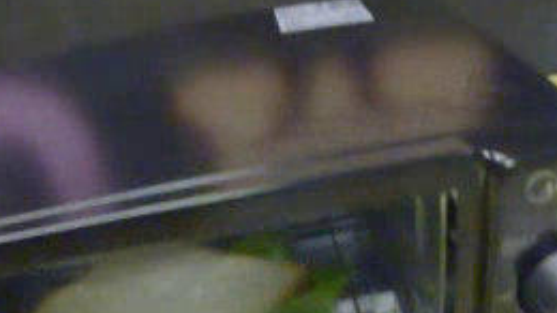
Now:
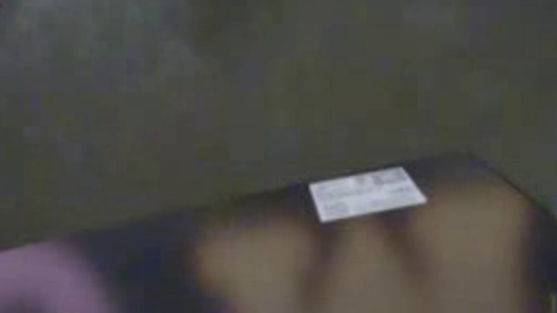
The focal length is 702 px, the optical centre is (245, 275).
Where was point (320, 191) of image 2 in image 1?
[282, 14]
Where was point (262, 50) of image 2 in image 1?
out of view
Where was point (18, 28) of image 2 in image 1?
out of view
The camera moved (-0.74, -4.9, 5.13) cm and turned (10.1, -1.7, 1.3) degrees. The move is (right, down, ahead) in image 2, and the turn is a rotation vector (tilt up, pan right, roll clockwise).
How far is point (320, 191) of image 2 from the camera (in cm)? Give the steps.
Match in image 1: (282, 14)
Lens distortion: too large to triangulate
Estimated depth ≈ 33.0 cm
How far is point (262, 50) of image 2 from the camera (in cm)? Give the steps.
Match in image 1: out of view, so can't triangulate
Estimated depth ≈ 59.6 cm
